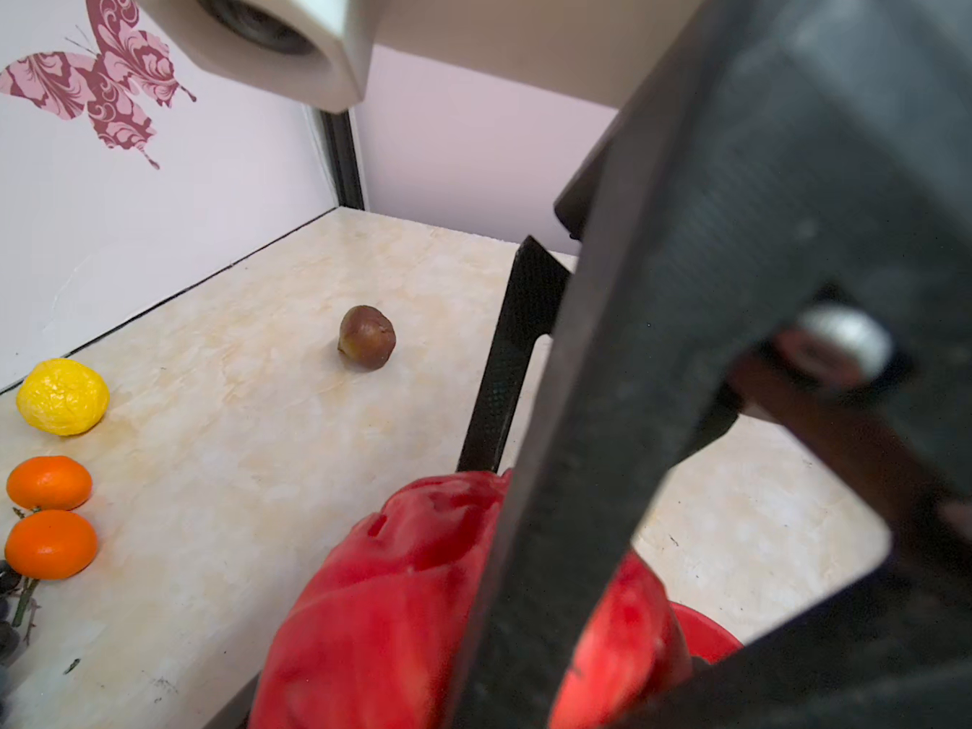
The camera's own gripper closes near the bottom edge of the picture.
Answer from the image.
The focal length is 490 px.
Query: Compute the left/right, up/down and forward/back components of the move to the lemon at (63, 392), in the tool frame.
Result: 12.5 in to the left; 2.6 in down; 11.0 in forward
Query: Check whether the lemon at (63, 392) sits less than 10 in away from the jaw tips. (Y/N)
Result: N
